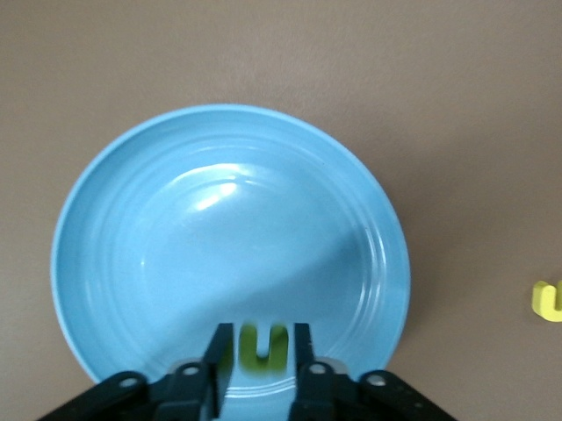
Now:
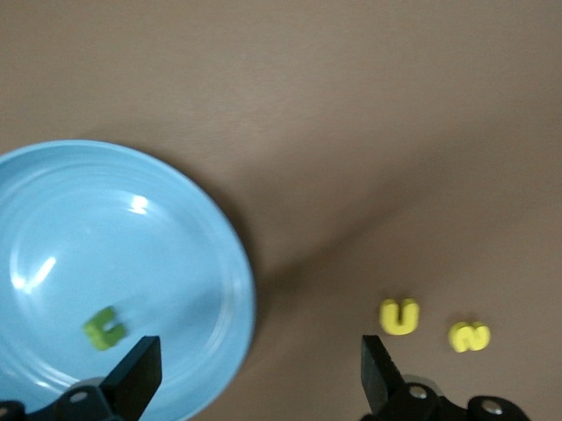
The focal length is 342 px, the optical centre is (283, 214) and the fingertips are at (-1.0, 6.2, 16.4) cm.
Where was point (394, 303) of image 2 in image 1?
[550, 286]
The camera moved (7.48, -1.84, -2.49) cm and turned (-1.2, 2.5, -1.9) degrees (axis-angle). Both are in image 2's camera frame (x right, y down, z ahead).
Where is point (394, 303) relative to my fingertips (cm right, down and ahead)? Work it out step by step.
Match in image 1: (550, 286)
Lens distortion: small
Without the rotation = (550, 286) rotated by (1.2, -2.5, 1.9) degrees = (523, 285)
Shift in x = 523 − 394 = 129 px
Pixels from centre = 523 − 283 = 240 px
Depth = (focal length × move right − pixels from centre × move ahead) / shift = (342 × 7.48 − 240 × (-2.49)) / 129 = (2558.16 − (-597.6)) / 129 = 3155.76 / 129 = 24.5 cm
Right of the camera = (x − centre x) × depth / focal length = (394 − 283) × 24.5 / 342 = 8.0 cm
Down from the camera = (y − centre y) × depth / focal length = (303 − 214) × 24.5 / 342 = 6.4 cm
From the fingertips = (right, down, depth) − fingertips = (8.0, 6.4, 24.5) − (-1.0, 6.2, 16.4) = (9.0, 0.2, 8.1) cm
Between the fingers? no
